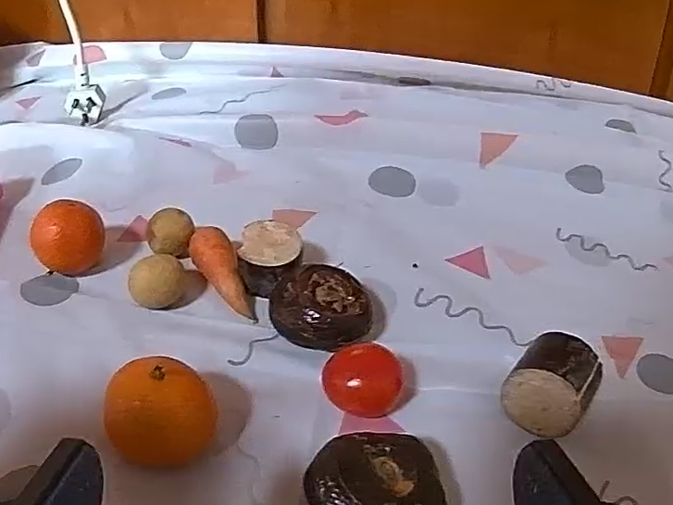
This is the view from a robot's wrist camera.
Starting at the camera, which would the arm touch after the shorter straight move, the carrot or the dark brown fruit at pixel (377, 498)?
The dark brown fruit
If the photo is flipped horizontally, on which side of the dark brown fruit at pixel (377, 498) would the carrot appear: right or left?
Right
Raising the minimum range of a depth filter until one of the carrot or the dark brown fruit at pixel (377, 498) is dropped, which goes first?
The dark brown fruit
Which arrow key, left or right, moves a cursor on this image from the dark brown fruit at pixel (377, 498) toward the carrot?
Left
